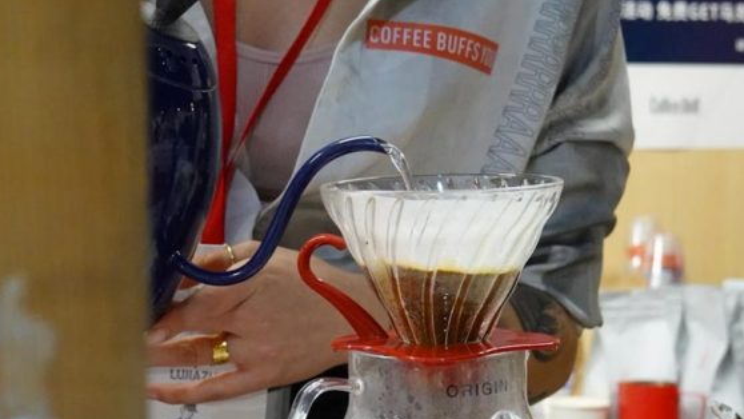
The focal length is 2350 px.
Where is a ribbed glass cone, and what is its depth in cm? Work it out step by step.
Pixel: (442, 246)
Endpoints: (351, 251), (538, 238)
Apparent size = sqrt((538 - 351)^2 + (251 - 238)^2) = 187 px
Actual size ≈ 9.0 cm
Distance from the camera = focal length * actual size / apparent size = 2350 * 9.0 / 187 = 113.1 cm
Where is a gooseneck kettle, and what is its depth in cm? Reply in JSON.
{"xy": [200, 150], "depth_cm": 118.7}
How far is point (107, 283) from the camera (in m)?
0.731
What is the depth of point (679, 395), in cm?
251.7
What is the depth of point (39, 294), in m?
0.723
